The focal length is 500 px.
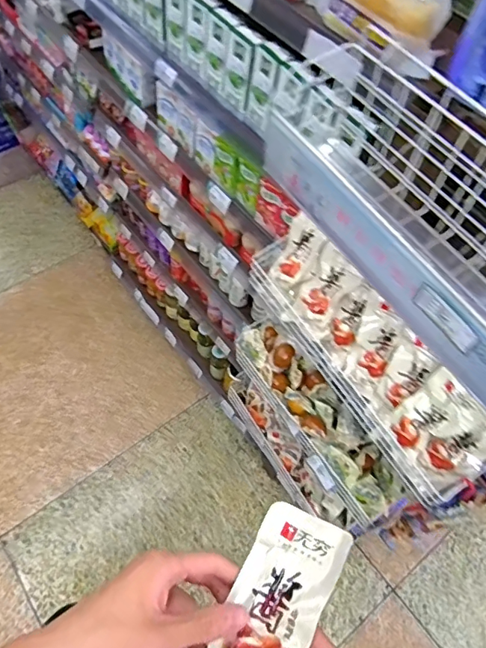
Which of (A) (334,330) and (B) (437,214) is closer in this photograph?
(B) (437,214)

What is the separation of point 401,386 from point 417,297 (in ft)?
0.82

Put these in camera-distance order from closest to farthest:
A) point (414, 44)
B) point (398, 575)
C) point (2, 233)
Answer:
point (414, 44)
point (398, 575)
point (2, 233)

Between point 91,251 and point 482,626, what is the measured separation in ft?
5.89

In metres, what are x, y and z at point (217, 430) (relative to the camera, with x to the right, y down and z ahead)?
(-0.084, 0.352, 1.660)

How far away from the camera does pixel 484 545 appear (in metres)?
1.54

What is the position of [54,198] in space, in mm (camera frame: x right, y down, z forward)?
(-788, -524, 2046)

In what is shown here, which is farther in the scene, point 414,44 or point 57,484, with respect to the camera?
point 57,484

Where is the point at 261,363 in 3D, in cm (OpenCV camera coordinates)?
(3.3, 7.1, 89.7)

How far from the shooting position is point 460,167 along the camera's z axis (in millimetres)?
464

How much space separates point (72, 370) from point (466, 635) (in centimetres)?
144.9

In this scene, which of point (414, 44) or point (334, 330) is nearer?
point (414, 44)

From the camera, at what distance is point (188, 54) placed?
0.84m

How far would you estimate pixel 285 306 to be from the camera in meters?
0.71

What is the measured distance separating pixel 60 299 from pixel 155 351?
17.01 inches

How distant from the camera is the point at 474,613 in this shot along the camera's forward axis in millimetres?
1462

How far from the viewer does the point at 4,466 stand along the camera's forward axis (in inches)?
61.03

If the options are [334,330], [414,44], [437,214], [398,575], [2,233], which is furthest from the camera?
[2,233]

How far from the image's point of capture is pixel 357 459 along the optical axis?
2.689 feet

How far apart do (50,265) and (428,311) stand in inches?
69.59

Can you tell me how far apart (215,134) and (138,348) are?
39.99 inches

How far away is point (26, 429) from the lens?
1611 millimetres

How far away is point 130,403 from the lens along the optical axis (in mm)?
1685
